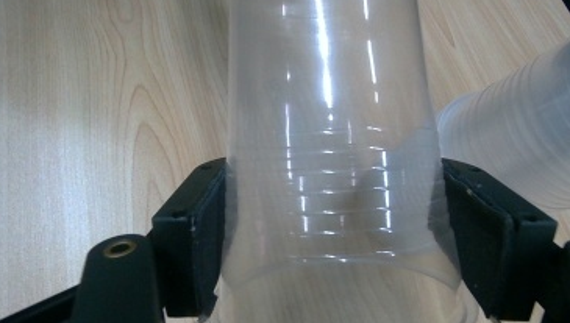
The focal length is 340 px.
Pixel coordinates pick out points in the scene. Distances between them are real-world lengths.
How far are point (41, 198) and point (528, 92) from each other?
0.776ft

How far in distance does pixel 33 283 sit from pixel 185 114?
12.3 centimetres

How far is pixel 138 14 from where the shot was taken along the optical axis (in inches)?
9.78

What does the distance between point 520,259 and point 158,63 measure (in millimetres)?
235

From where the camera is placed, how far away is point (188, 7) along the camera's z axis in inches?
10.26

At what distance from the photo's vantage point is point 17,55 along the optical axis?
0.713 ft

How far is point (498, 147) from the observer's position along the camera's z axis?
5.02 inches

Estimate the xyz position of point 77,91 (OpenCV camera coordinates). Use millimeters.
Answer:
(-129, -44, 217)

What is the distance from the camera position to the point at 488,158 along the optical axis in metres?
0.132

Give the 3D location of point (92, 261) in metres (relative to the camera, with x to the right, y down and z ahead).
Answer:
(-0.036, 0.019, 0.065)

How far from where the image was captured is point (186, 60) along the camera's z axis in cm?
24.3

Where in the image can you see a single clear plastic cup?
[333,175]

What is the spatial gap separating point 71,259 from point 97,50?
0.443 feet

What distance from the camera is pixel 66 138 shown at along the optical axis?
8.07 inches

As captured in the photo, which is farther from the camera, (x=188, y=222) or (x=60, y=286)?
(x=60, y=286)

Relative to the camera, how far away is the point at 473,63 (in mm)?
313

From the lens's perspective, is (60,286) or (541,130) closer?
(541,130)

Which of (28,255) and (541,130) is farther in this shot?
(28,255)
